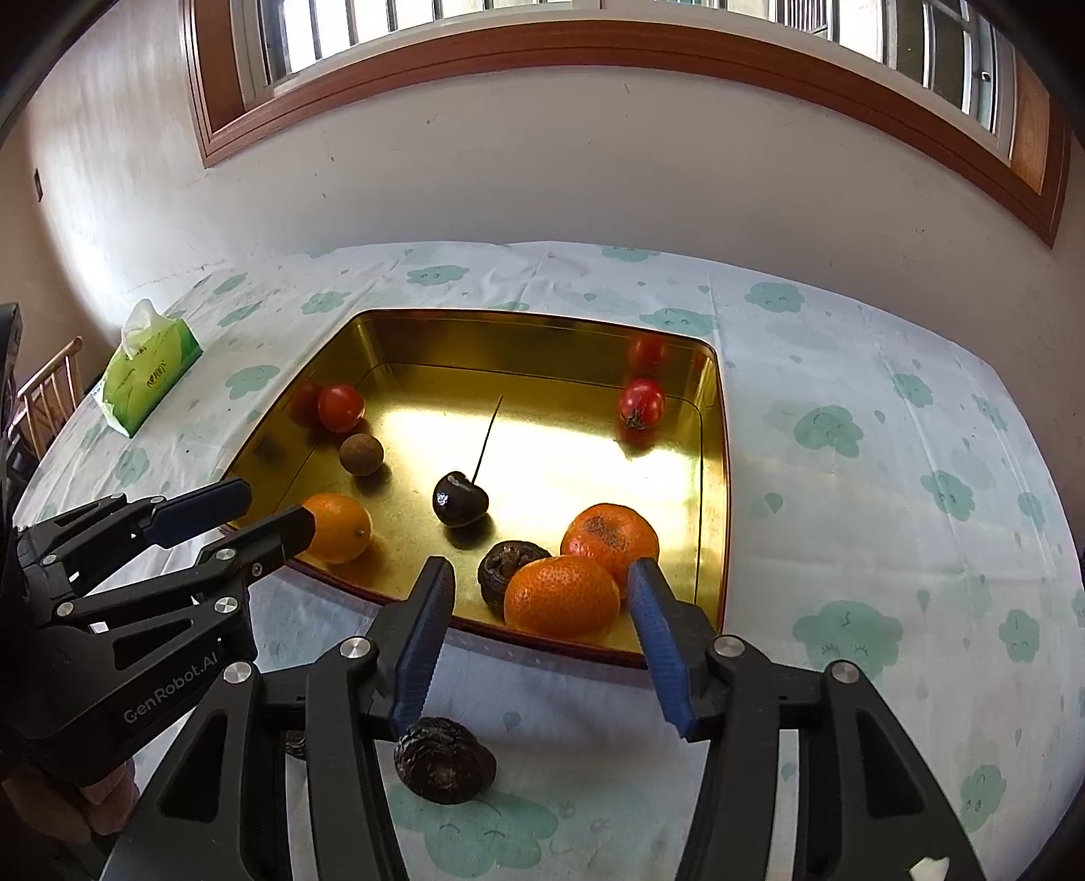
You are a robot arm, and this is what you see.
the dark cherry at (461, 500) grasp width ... 26 mm
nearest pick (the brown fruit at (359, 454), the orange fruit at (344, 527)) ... The orange fruit
